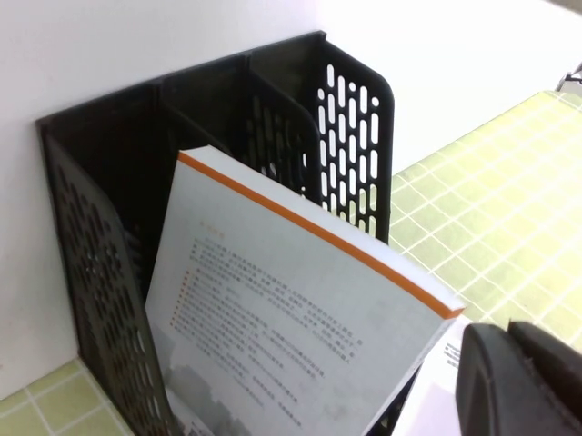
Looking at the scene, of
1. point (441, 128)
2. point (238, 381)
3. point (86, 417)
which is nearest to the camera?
point (238, 381)

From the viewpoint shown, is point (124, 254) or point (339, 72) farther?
point (339, 72)

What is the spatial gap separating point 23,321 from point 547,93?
0.978 metres

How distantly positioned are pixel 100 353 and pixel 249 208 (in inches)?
9.19

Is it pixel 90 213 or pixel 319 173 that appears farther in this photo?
pixel 319 173

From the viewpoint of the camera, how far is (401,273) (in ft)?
1.050

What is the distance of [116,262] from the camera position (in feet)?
1.144

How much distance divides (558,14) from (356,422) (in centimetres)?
76.1

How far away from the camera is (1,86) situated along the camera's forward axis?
324 mm

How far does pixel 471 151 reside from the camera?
2.903ft

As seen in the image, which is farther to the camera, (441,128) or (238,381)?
(441,128)

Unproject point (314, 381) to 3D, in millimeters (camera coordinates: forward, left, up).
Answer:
(374, -15, -107)

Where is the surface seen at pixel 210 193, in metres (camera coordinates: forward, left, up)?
(0.360, 0.054, 0.019)

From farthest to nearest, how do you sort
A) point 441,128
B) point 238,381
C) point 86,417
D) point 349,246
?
1. point 441,128
2. point 86,417
3. point 238,381
4. point 349,246

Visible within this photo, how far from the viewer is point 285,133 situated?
45.8 centimetres

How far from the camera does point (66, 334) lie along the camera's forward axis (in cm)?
51.8

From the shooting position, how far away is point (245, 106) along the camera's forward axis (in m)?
0.472

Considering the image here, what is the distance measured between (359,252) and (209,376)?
0.598ft

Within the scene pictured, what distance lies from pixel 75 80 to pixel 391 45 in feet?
1.125

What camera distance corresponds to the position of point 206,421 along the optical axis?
1.495 ft

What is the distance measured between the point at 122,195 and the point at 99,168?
40 millimetres

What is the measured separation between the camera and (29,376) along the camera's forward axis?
51.9 cm

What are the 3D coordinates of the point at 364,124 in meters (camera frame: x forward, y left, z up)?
(0.479, -0.062, 0.085)
